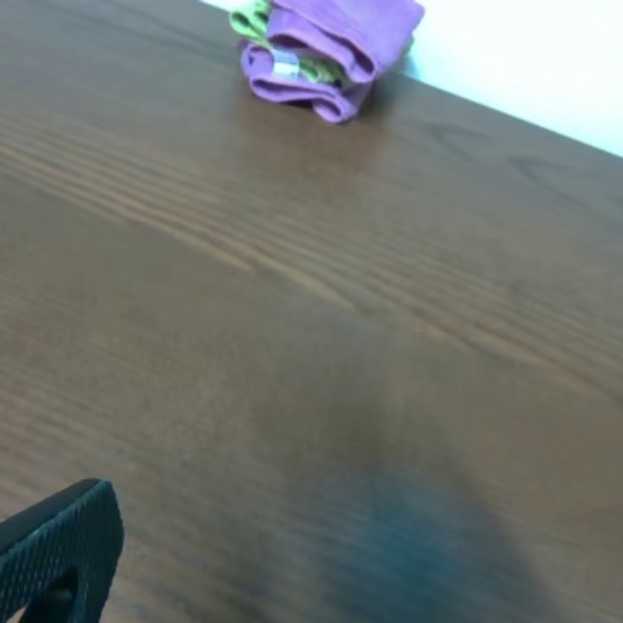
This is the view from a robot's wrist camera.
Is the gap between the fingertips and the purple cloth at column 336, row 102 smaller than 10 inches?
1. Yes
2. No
2.
